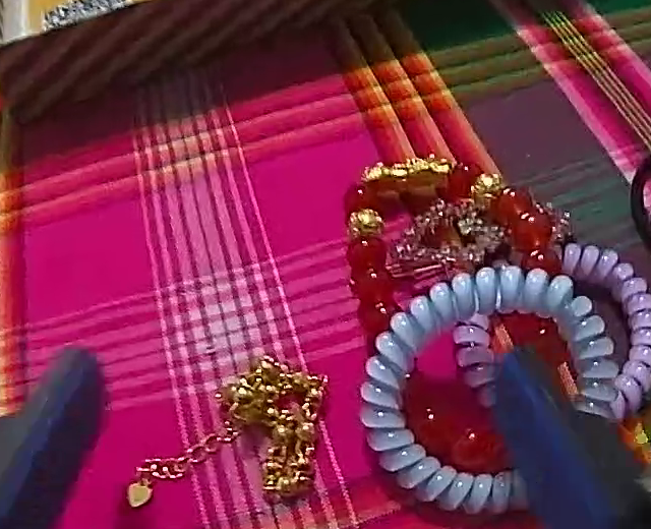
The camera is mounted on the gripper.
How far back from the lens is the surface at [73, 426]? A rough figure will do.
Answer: Roughly 10 cm.
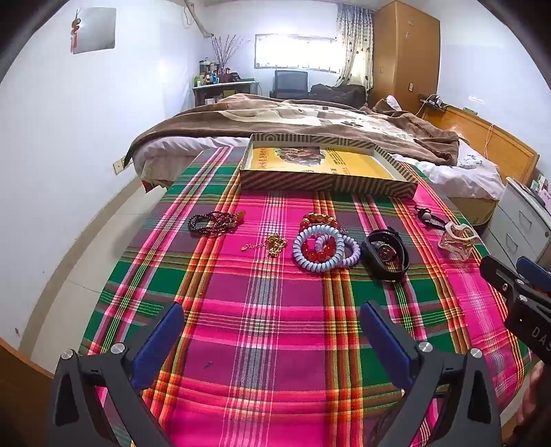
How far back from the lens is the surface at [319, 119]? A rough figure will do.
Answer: Roughly 104 cm.
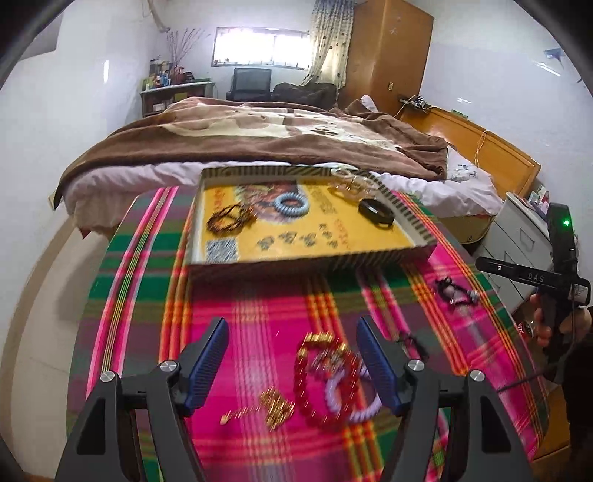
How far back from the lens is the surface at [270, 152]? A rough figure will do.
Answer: Roughly 63 cm.
